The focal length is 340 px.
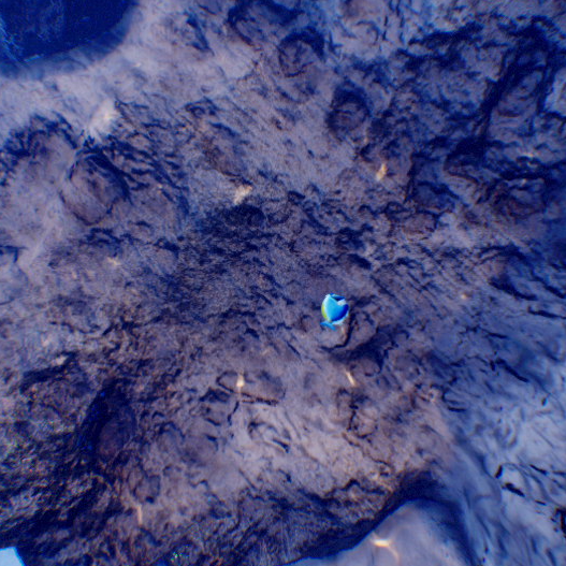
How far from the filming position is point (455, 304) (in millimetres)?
3831

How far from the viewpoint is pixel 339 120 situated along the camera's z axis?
3649 mm

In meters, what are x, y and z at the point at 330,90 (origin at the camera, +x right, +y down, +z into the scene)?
(0.51, -2.10, 3.63)

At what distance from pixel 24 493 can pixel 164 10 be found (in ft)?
16.4

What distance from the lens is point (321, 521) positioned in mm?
3519

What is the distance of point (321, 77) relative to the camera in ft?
12.0

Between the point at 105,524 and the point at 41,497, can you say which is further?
the point at 105,524

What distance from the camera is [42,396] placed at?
10.1ft

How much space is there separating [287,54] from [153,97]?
1602 mm

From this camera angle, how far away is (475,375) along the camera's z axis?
392cm

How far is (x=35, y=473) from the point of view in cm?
293

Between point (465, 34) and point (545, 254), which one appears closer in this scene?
point (465, 34)

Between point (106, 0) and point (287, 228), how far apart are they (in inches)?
127

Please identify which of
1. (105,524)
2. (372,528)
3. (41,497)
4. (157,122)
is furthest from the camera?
(372,528)

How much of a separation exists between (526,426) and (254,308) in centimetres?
302

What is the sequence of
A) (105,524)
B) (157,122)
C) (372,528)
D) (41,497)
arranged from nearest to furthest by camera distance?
(41,497)
(105,524)
(157,122)
(372,528)

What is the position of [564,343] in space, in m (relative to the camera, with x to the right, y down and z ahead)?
(2.89, 0.61, 3.62)

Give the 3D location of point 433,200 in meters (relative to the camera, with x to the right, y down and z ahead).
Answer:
(1.68, -0.94, 3.84)

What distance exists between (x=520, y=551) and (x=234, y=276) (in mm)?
3593

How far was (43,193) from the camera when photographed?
367 centimetres

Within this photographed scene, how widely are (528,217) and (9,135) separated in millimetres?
5600

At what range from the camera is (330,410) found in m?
3.68

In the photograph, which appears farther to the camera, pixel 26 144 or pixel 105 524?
pixel 26 144
